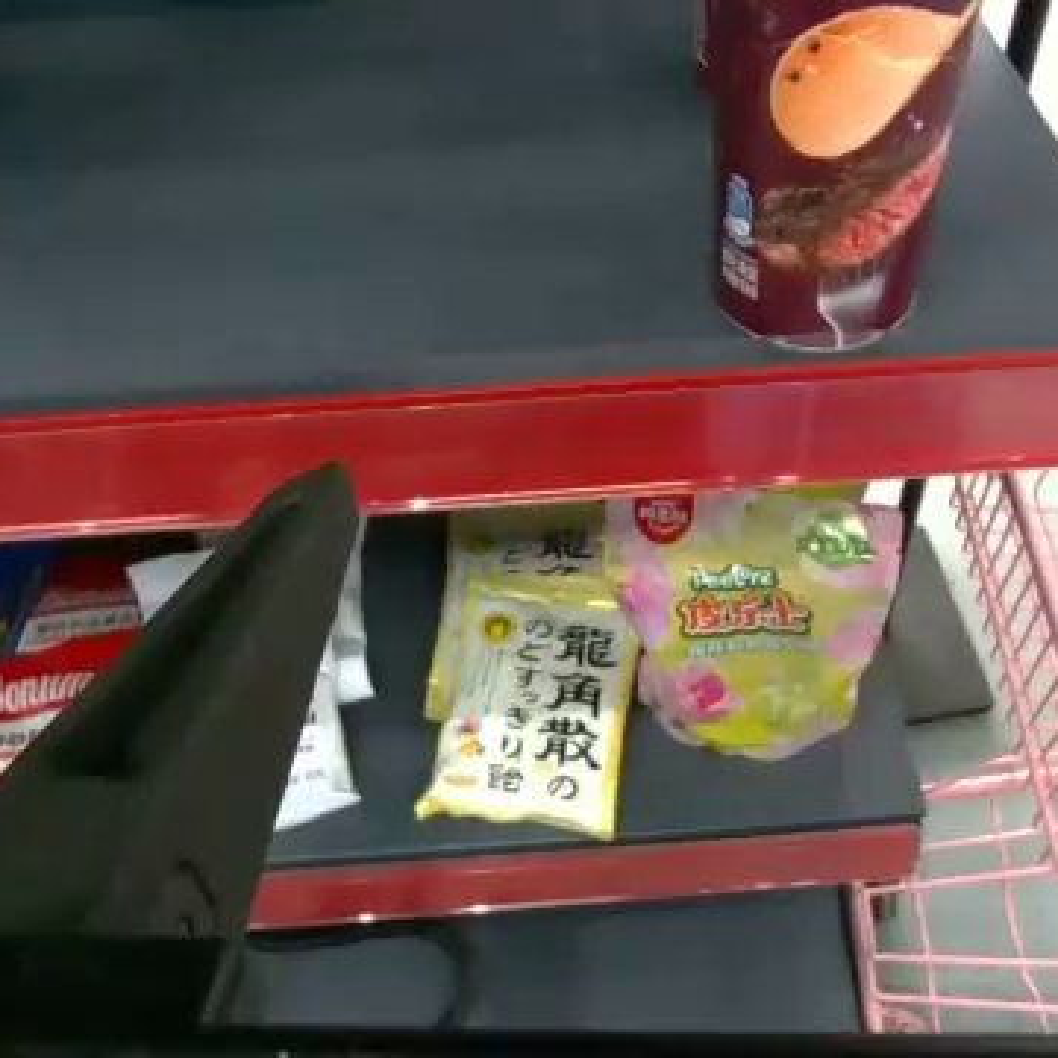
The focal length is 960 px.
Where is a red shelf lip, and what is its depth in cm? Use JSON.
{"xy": [815, 421], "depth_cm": 30.4}
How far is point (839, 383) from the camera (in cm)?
29.7
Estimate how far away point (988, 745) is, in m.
1.162
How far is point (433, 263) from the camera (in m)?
0.336
